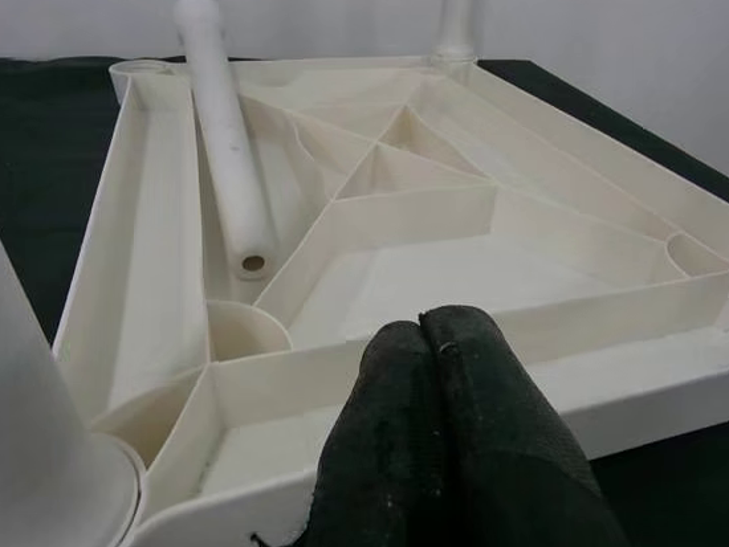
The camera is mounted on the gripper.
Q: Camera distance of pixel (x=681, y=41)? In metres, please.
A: 0.787 m
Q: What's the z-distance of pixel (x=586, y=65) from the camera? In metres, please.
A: 0.783 m
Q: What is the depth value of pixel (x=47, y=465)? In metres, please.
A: 0.115 m
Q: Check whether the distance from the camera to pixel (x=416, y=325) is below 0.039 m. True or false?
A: false
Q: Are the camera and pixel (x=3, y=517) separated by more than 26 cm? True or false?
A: false
